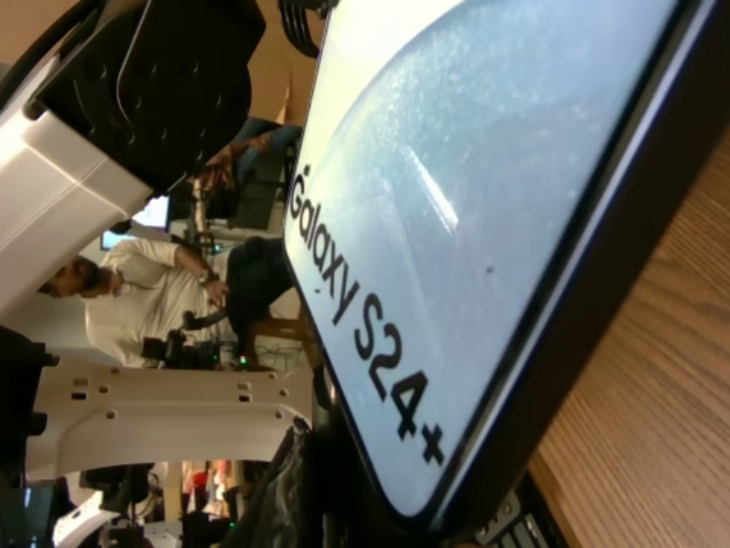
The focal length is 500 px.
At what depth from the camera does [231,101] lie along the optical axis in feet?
0.695

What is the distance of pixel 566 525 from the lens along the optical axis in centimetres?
37.2

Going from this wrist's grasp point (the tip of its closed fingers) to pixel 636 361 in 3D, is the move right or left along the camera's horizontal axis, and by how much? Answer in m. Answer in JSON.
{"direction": "right", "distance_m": 0.184}

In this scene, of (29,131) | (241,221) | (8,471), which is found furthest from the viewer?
(241,221)

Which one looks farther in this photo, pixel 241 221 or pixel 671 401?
pixel 241 221

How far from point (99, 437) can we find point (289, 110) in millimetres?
608

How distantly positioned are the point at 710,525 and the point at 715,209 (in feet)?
0.594

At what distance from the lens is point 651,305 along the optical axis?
32.7 centimetres

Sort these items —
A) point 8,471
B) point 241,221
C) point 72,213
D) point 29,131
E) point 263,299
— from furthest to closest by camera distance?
point 241,221, point 263,299, point 8,471, point 72,213, point 29,131

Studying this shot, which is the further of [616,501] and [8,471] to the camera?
[616,501]

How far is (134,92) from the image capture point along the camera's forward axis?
199 mm

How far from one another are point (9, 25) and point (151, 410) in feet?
1.746

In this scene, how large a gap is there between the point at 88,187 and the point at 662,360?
0.342 m

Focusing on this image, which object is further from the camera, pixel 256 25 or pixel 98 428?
pixel 98 428

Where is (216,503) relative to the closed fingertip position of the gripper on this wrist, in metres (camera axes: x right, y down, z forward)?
(-0.494, 0.733, 1.538)

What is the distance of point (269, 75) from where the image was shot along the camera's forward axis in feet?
2.453

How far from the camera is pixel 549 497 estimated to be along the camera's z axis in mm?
388

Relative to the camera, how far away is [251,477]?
1603mm

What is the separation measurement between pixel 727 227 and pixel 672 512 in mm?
173

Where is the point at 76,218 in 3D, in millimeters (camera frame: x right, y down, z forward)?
(-137, -26, 228)

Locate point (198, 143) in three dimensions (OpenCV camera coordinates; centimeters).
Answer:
(-7.4, -5.8, 21.7)

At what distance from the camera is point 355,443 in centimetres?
8.2

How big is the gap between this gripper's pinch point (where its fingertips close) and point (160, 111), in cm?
17.3

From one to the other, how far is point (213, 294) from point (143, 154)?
1.823m

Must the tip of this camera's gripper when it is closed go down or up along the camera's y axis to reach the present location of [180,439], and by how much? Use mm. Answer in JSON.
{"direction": "down", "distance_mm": 83}

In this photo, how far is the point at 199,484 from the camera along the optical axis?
5.949 ft

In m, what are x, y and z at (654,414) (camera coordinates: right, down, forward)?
(0.184, 0.090, 0.319)
